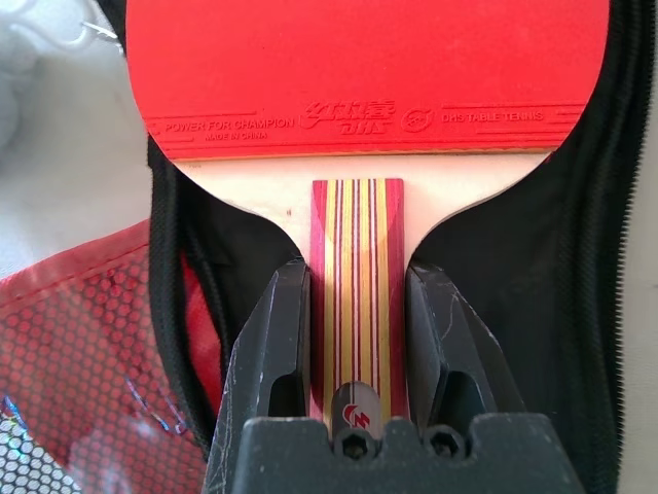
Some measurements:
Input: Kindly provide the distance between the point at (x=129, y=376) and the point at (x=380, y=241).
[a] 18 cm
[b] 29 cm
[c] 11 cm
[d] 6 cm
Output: c
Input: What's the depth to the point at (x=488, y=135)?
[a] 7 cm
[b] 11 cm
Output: b
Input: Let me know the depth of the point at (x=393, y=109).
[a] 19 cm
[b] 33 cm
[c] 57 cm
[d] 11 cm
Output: d
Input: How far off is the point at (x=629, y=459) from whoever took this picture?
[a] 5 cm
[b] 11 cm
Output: b
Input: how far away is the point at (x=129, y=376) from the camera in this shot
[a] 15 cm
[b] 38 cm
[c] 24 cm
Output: a
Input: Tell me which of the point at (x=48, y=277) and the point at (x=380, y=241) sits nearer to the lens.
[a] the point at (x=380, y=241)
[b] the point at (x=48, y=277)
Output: a
